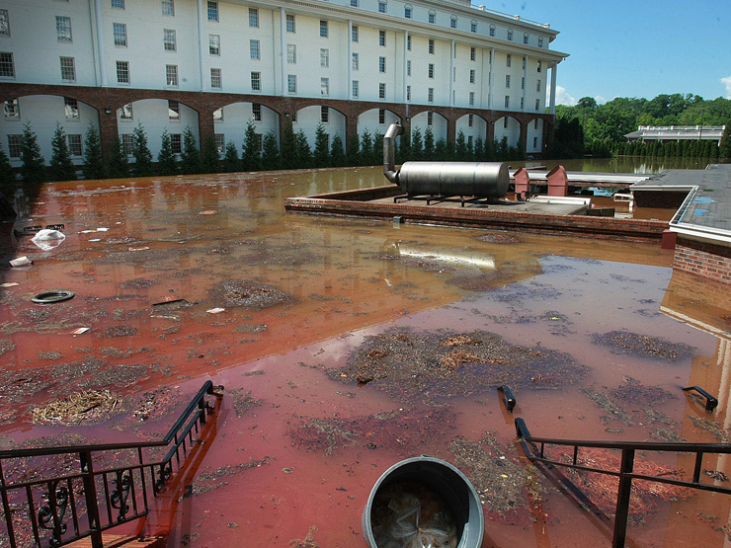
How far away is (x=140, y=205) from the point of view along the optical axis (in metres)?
19.4

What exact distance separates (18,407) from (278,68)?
3741cm

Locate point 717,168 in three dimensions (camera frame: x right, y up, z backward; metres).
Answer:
(18.15, 5.44, -28.83)

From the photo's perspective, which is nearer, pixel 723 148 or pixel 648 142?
pixel 723 148

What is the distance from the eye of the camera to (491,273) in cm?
1034

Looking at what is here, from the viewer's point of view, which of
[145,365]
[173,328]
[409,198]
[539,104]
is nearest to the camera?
[145,365]

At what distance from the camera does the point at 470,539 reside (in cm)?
316

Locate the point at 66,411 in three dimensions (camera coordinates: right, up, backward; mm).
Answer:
(-2752, -1265, -5133)

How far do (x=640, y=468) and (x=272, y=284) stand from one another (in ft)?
21.0

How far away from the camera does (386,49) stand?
149 feet

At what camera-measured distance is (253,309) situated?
26.5ft

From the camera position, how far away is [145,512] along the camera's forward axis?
3.64 meters

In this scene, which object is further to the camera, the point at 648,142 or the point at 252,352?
the point at 648,142

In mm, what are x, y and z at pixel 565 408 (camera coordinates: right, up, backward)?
(1860, -1249, -5179)

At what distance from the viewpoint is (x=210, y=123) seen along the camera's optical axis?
36.2 meters

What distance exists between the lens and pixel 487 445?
4.57 meters

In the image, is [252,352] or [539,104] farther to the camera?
[539,104]

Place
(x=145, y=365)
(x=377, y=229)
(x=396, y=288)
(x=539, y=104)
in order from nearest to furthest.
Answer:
(x=145, y=365) → (x=396, y=288) → (x=377, y=229) → (x=539, y=104)

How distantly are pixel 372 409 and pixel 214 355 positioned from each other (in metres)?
2.22

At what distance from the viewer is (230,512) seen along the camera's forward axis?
12.5 ft

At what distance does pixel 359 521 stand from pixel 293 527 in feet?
1.42

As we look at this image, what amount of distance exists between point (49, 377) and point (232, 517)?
3229mm

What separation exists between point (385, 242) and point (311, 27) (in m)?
32.6
